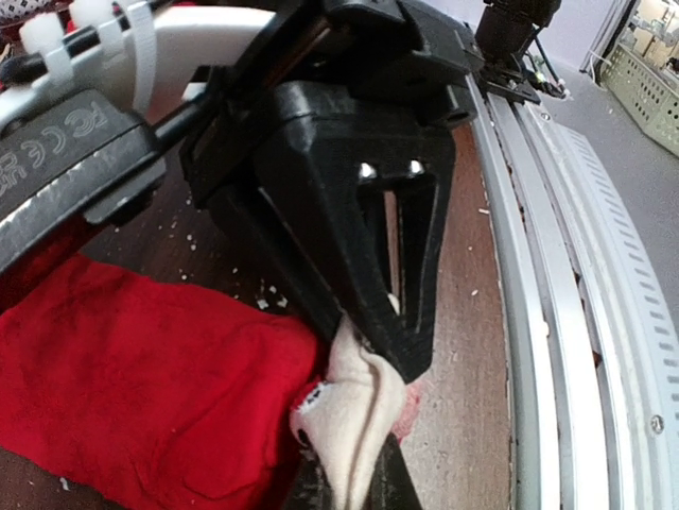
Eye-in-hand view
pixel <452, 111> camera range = 3.7 inches
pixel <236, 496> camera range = 3.2 inches
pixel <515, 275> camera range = 6.6 inches
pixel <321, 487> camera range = 2.6 inches
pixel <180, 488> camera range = 3.2 inches
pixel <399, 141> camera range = 3.5 inches
